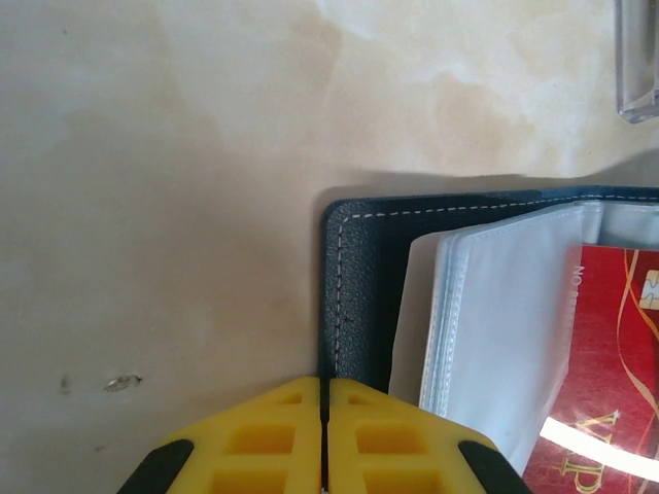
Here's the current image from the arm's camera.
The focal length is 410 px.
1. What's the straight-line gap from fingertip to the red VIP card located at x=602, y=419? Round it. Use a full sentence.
The Euclidean distance from the gripper fingertips to the red VIP card located at x=602, y=419 is 8 cm.
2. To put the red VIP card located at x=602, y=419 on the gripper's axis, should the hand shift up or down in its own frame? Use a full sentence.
In the gripper frame, pointing straight at the red VIP card located at x=602, y=419 requires the gripper to move down.
